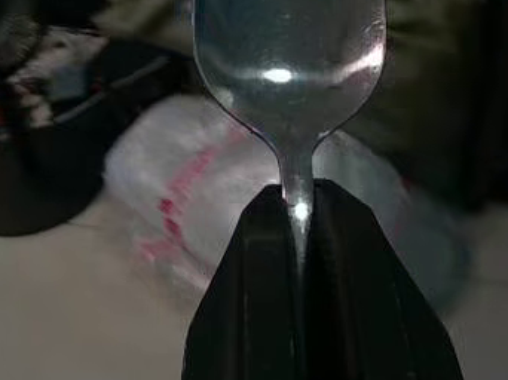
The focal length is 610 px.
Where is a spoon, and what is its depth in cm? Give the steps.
Pixel: (290, 24)
Endpoints: (198, 64), (382, 64)
Span in pixels = 382 - 198 = 184 px
True span: about 3.7 cm
Depth = focal length * true span / span in pixels = 610 * 3.7 / 184 = 12.3 cm
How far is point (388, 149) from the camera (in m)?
0.94
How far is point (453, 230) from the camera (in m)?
1.05
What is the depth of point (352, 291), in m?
0.07
